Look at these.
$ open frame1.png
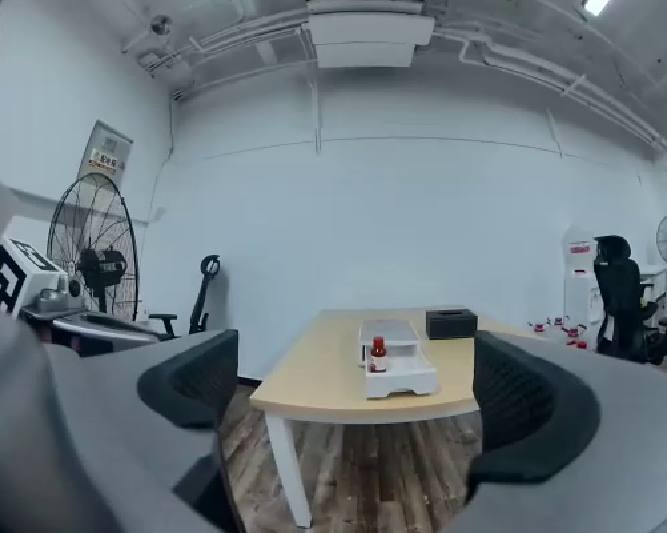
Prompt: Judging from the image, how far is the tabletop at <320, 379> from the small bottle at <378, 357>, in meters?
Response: 0.18 m

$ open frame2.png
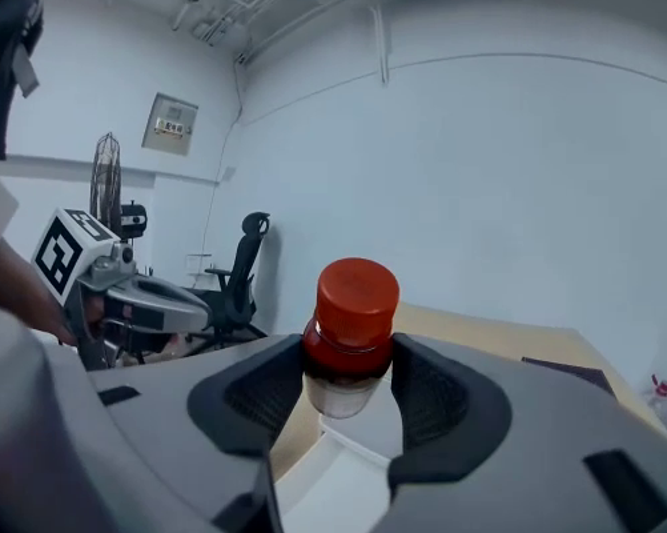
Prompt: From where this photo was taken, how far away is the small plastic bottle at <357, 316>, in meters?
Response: 0.07 m

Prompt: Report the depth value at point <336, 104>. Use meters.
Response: 1.10 m

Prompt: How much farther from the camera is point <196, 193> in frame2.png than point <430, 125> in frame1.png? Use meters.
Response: 0.42 m

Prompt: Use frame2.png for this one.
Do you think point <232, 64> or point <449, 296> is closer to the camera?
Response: Point <449, 296>

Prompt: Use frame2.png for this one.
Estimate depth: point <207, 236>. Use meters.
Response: 1.96 m

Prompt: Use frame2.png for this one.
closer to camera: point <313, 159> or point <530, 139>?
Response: Point <530, 139>

